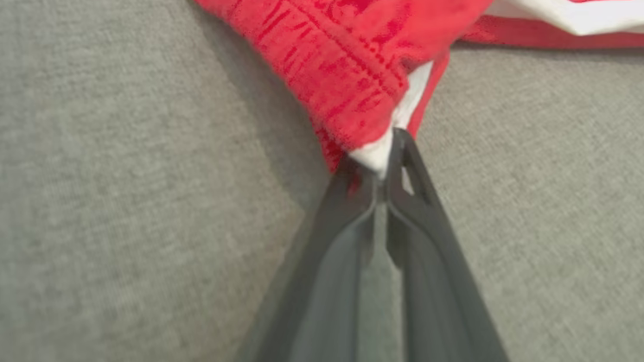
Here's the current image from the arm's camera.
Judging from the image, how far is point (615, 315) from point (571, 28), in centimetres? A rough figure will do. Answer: 11 cm.
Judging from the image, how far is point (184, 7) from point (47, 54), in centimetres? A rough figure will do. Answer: 3 cm.
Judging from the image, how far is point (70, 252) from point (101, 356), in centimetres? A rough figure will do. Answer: 2 cm.
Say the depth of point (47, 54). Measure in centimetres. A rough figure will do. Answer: 9 cm.
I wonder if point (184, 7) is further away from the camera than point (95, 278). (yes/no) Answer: Yes.
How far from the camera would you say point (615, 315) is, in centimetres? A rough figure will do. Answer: 10 cm.
